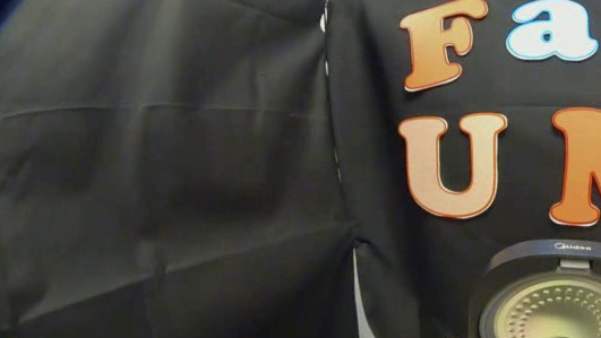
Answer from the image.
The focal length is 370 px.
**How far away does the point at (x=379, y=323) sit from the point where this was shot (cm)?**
108.6 cm

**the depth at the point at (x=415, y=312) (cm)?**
105.2 cm

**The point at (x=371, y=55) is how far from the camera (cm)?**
116.0 cm

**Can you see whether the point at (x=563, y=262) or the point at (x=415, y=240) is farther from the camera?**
the point at (x=415, y=240)

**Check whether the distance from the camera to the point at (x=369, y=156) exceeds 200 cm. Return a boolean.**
false

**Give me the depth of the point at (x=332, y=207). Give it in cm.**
113.6 cm

